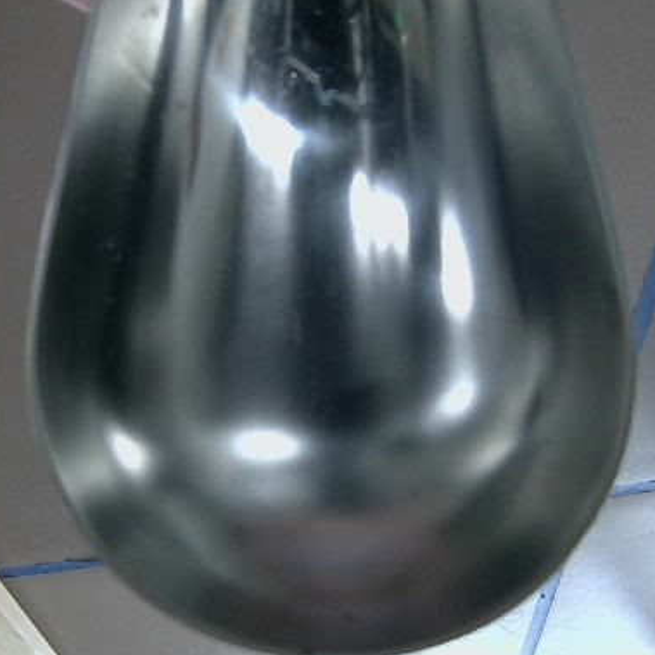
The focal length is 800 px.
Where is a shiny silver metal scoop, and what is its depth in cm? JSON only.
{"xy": [334, 360], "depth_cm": 9.6}
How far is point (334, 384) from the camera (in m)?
0.095
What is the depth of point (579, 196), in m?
0.114
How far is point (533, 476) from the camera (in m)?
0.106
